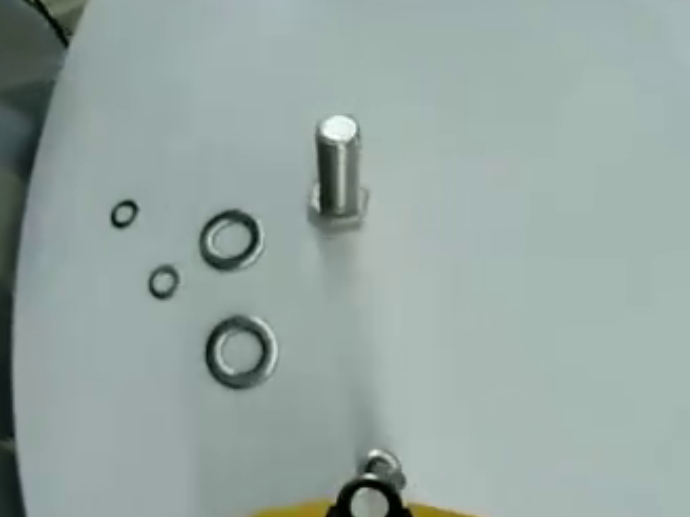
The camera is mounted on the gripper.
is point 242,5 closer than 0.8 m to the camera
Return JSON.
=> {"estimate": true}
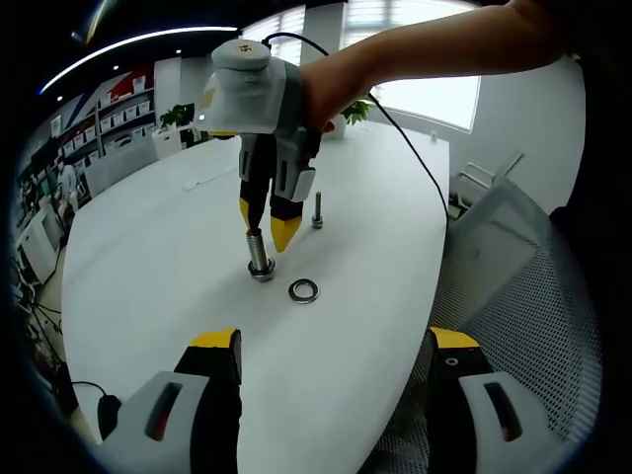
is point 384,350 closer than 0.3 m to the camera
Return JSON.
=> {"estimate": true}
